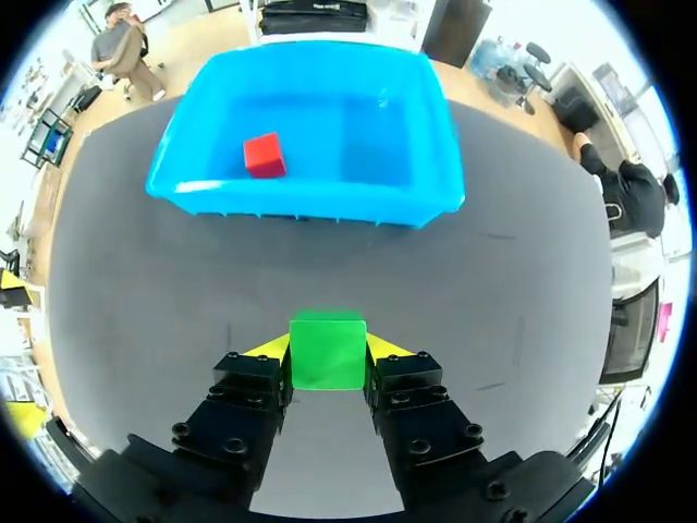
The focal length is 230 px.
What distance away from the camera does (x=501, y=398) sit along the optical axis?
17.2 centimetres

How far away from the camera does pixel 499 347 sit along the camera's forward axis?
0.182m

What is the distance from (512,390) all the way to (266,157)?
355 millimetres

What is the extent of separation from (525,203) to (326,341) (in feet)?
0.932

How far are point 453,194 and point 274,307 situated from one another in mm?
160

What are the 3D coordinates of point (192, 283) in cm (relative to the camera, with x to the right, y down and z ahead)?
(-13.5, 2.8, 18.5)

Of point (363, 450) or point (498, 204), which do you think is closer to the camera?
point (363, 450)

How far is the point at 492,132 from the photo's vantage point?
8.77 inches

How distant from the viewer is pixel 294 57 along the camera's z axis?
16.1cm

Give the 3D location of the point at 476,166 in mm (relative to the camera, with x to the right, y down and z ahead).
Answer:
(158, -99, 212)

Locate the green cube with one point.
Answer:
(328, 349)

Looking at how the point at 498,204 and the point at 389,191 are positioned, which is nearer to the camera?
the point at 389,191

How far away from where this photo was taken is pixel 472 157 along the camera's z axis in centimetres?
21.4

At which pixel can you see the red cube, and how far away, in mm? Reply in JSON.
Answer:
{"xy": [264, 156], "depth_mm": 172}

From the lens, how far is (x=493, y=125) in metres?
0.225

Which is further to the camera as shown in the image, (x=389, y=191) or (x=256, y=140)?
(x=256, y=140)

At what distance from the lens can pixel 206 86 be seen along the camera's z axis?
0.155m

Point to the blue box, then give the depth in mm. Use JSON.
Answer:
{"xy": [219, 185], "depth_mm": 124}

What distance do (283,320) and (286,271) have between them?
4.2cm

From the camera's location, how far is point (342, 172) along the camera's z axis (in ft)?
0.661
